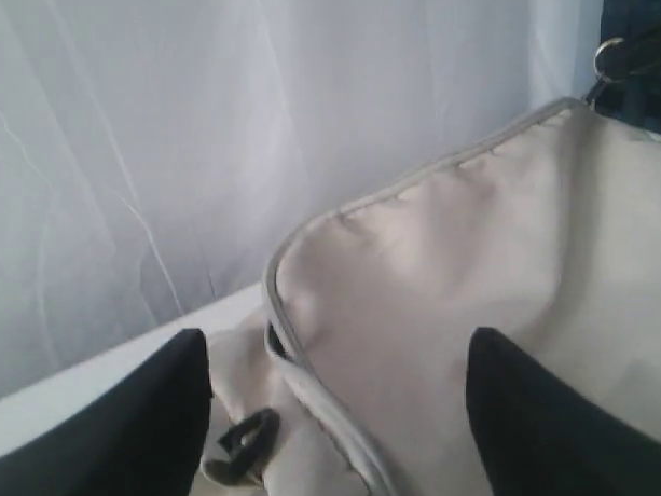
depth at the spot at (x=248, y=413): 240 millimeters
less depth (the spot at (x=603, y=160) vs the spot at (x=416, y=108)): the spot at (x=603, y=160)
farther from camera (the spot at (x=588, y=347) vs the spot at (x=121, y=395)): the spot at (x=588, y=347)
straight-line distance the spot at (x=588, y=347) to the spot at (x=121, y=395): 273 millimeters
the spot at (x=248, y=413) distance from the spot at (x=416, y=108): 635 millimeters
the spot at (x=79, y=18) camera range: 513 millimeters
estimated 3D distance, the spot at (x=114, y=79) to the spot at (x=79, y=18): 64 millimeters
